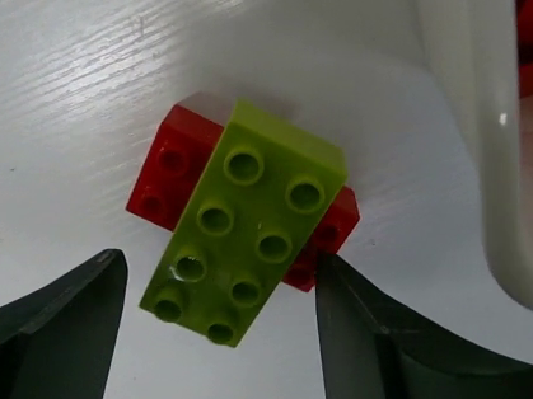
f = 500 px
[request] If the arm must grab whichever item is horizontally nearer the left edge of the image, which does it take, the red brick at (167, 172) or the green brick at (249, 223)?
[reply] the red brick
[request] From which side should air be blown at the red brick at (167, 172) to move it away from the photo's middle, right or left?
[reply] right
